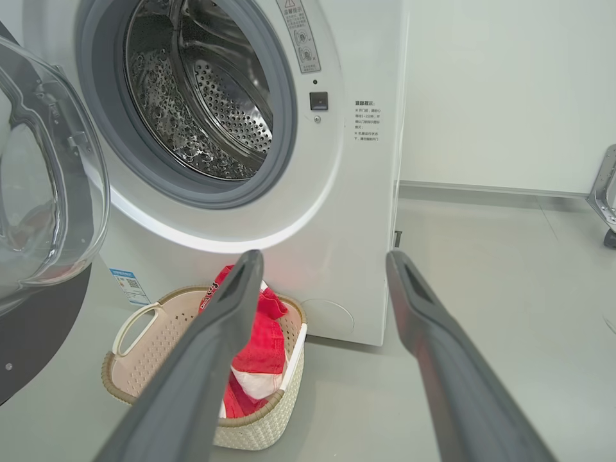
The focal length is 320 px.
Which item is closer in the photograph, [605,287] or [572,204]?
[605,287]

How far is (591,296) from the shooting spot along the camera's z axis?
25.33 inches

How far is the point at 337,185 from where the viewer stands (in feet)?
1.270

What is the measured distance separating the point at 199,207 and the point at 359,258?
0.252 m

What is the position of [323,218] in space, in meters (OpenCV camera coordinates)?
(0.019, -0.016, 0.420)

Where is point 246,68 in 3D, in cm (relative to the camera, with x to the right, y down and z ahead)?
(-12.7, -33.3, 64.6)

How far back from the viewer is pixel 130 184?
491mm

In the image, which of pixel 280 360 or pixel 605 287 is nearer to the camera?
pixel 280 360

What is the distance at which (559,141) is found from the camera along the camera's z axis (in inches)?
31.87

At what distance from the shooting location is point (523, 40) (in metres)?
0.706

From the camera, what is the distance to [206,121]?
736mm

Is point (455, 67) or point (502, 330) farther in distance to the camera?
point (455, 67)

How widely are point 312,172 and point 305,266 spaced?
150 mm

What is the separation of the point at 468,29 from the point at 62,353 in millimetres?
1122

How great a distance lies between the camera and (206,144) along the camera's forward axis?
0.716 meters

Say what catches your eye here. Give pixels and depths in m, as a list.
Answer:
- cream basket (158,346): 0.522 m
- wheeled frame leg (611,211): 0.817 m
- washing machine (351,192): 0.388 m

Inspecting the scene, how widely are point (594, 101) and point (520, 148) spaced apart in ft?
0.612

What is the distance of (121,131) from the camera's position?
45.3 cm
